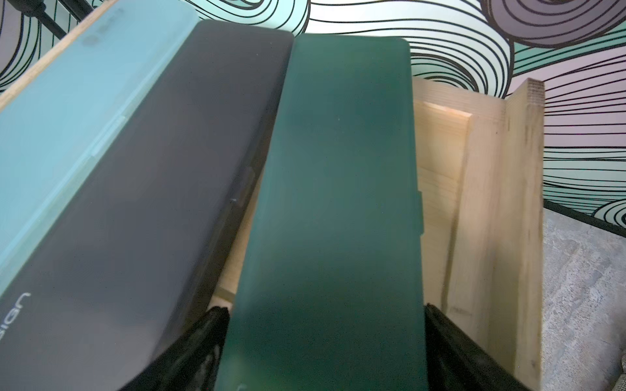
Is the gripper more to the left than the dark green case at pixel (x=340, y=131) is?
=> Yes.
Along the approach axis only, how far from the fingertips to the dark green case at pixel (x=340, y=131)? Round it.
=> Approximately 0.06 m.
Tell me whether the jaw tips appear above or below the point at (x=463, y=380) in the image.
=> Above.
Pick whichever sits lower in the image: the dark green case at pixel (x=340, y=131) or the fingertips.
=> The fingertips.
